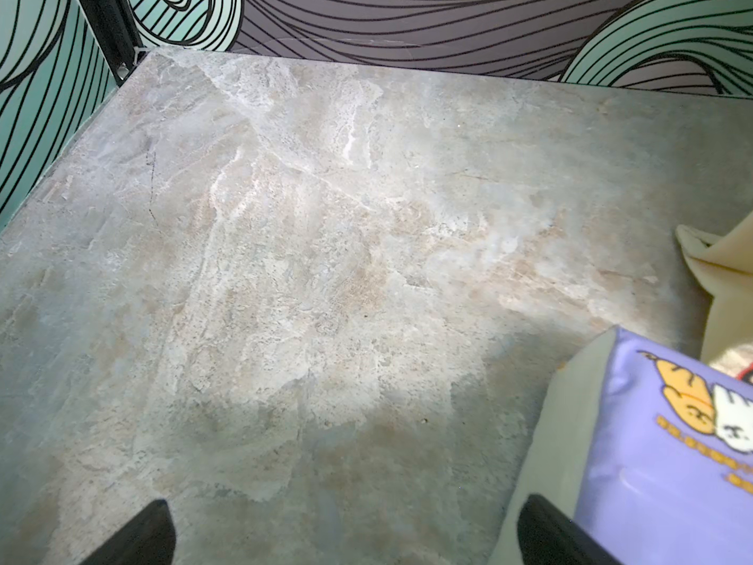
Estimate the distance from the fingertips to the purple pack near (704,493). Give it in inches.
3.9 in

